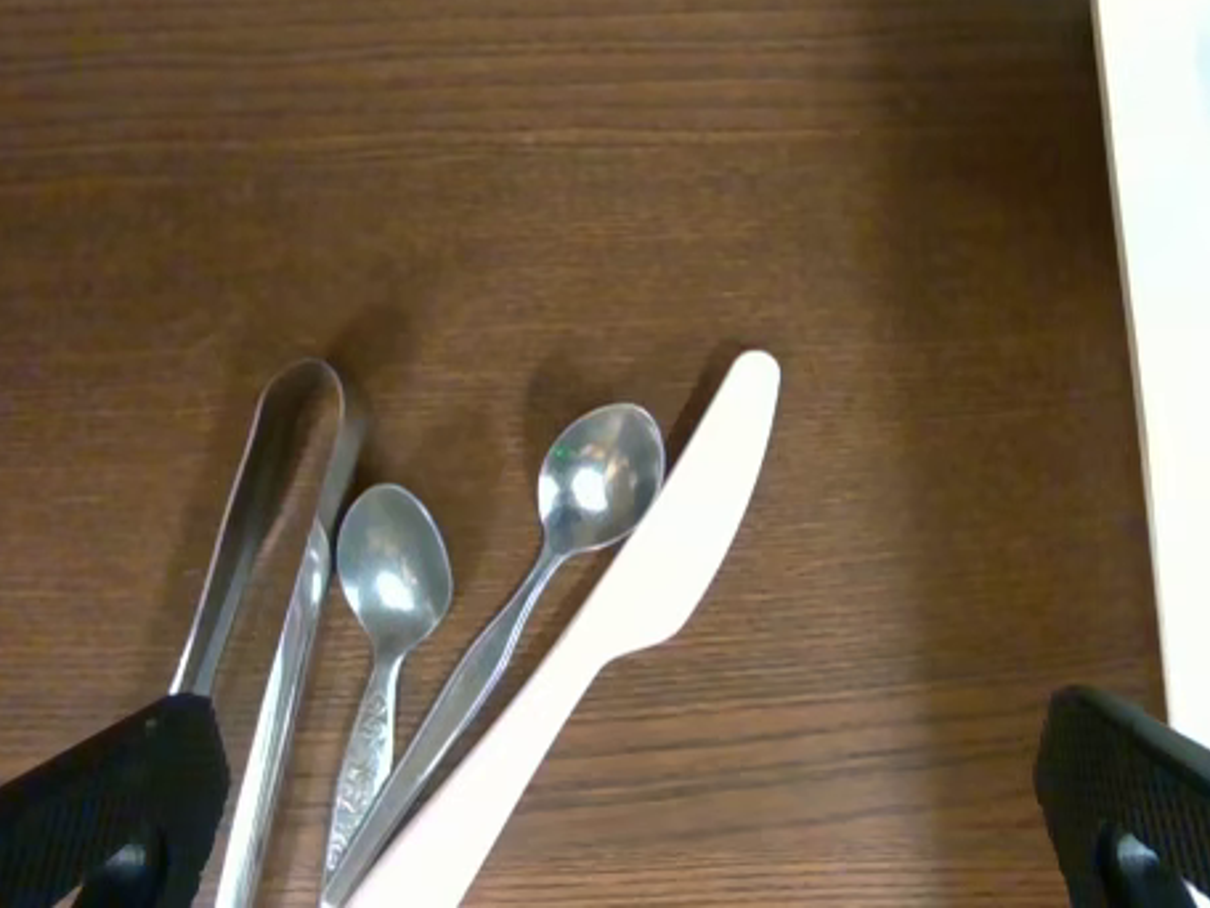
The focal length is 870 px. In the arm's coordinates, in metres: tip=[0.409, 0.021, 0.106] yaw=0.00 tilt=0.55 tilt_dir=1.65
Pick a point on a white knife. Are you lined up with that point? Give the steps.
White knife: at (643, 601)
Where the gripper would land: (653, 617)
Gap right in the picture ≈ -0.002 m
Gap up in the picture ≈ 0.003 m
Picture right, in the arm's axes = (cos(yaw), sin(yaw)) = (cos(0.00), sin(0.00)) = (1.000, 0.000)
Picture up, in the arm's axes = (-sin(yaw), cos(yaw)) = (0.000, 1.000)
Move = gap right × picture right + gap up × picture up = -0.002 × (1.000, 0.000) + 0.003 × (0.000, 1.000) = (-0.002, 0.003) m
Target = tip + move = (0.409, 0.021) + (-0.002, 0.003) = (0.407, 0.024) m
Length of the move = √((-0.002)² + 0.003²) = 0.004 m
Lined up (within 0.02 m)? 0.004 < 0.02, so yes
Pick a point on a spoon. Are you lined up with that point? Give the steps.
Spoon: at (388, 553)
Where the gripper would land: (653, 617)
Gap right in the picture ≈ -0.059 m
Gap up in the picture ≈ 0.015 m
Picture right, in the arm's axes = (cos(yaw), sin(yaw)) = (cos(0.00), sin(0.00)) = (1.000, 0.000)
Picture up, in the arm's axes = (-sin(yaw), cos(yaw)) = (0.000, 1.000)
Move = gap right × picture right + gap up × picture up = -0.059 × (1.000, 0.000) + 0.015 × (0.000, 1.000) = (-0.059, 0.015) m
Target = tip + move = (0.409, 0.021) + (-0.059, 0.015) = (0.350, 0.036) m
Length of the move = √((-0.059)² + 0.015²) = 0.061 m
Lined up (within 0.02 m)? 0.061 ≥ 0.02, so no
